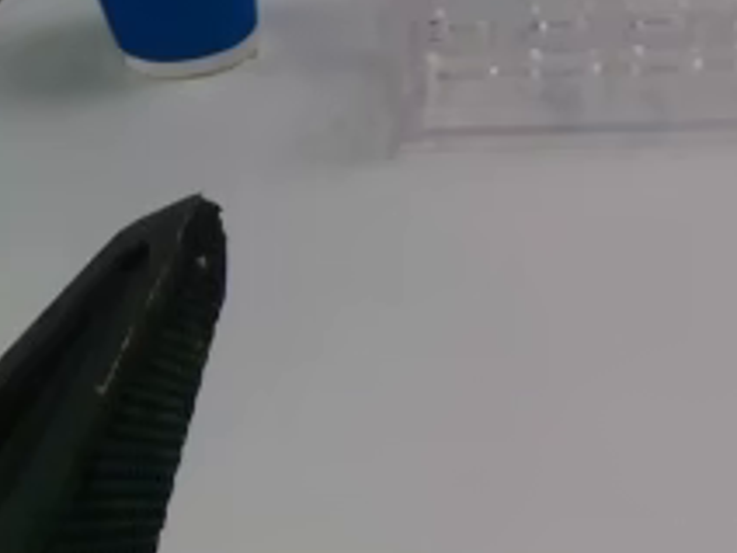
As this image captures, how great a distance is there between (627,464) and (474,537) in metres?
0.046

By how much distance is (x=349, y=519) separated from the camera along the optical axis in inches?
11.52

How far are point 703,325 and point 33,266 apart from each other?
0.220 metres

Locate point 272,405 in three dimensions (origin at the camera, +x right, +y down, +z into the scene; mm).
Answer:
(-26, 37, 328)

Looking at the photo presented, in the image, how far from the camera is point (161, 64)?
47.5 cm

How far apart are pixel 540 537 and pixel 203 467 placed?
0.095 meters

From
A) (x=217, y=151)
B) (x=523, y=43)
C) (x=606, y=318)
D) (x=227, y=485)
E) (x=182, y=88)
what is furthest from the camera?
(x=182, y=88)

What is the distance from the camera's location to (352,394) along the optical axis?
0.327 m

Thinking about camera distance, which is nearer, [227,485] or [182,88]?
[227,485]

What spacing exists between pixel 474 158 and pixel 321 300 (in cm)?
8.8

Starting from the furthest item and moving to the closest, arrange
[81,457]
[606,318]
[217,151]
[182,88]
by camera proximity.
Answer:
1. [182,88]
2. [217,151]
3. [606,318]
4. [81,457]

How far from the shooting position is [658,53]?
39.3 cm

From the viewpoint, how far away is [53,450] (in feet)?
0.295

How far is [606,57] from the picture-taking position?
397 millimetres

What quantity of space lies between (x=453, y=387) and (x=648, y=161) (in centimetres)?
12.8

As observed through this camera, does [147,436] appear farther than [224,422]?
No

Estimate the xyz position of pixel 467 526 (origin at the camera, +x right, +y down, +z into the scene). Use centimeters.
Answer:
(2.6, 6.3, 28.5)

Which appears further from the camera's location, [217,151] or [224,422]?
[217,151]

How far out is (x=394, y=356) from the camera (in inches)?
13.24

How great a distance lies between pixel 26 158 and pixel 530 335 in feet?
0.712

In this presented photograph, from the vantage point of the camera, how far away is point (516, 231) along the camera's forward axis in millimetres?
375

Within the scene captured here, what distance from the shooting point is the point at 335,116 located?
1.457ft

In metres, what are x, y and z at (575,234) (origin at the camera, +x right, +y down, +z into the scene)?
(0.069, -0.014, 0.369)
